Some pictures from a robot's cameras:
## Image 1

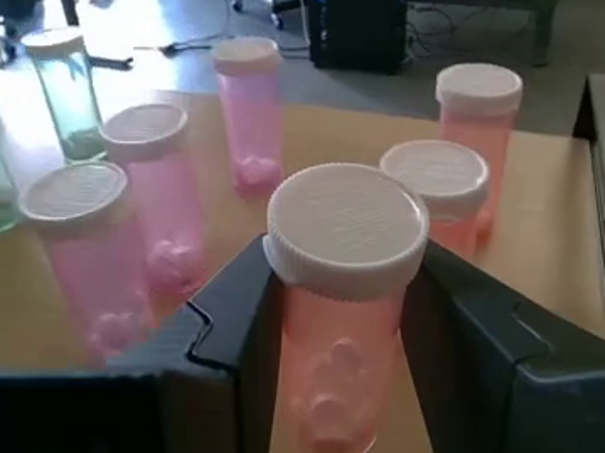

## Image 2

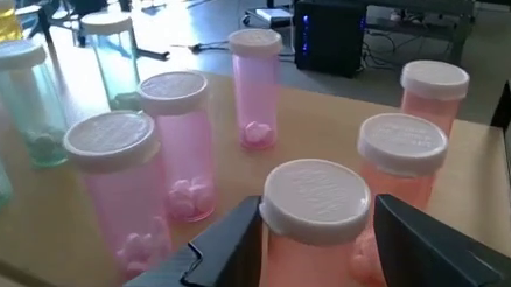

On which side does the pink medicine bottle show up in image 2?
left
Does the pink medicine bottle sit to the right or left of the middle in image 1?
left
